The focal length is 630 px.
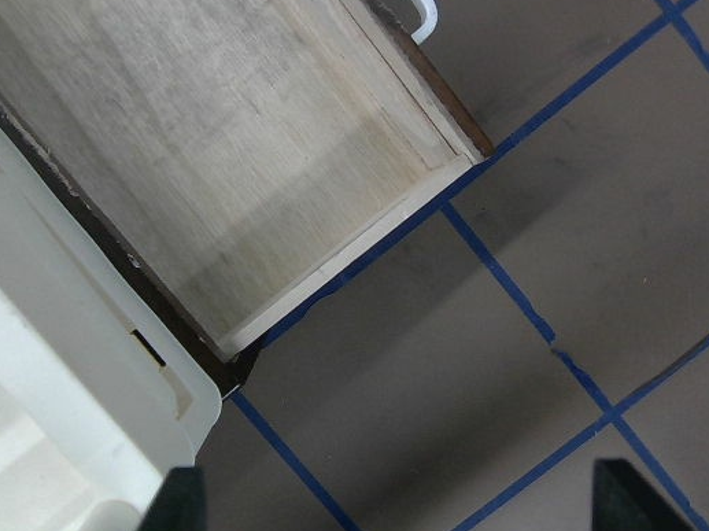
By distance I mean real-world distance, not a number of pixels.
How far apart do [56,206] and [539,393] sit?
40.7cm

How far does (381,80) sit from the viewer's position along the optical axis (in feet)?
1.25

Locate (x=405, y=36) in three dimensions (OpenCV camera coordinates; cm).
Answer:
(2.8, -12.5, 34.1)

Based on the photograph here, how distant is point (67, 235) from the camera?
30.1cm

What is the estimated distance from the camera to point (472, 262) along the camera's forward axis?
0.53 meters

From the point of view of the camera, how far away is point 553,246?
0.53 m

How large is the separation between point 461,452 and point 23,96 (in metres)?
0.43

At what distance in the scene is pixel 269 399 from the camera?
0.54m

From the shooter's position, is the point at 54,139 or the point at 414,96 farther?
the point at 54,139

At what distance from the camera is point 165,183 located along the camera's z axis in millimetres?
401

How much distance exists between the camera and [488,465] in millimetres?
552

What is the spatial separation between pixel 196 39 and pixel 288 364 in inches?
10.69

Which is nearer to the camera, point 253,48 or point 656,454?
point 253,48

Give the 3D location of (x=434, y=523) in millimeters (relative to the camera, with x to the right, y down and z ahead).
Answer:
(69, 223, 559)

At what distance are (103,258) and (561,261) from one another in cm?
36.5

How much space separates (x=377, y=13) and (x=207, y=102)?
127 mm

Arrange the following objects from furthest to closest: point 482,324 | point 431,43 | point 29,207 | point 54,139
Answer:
point 482,324
point 431,43
point 54,139
point 29,207

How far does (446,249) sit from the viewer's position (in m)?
0.53

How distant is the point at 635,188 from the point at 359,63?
271mm

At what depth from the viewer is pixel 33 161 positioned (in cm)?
31.3

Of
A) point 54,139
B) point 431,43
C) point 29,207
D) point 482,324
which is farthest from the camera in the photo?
point 482,324

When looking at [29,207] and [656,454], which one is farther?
[656,454]

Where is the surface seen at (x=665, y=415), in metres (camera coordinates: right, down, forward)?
(0.266, 0.128, 0.548)
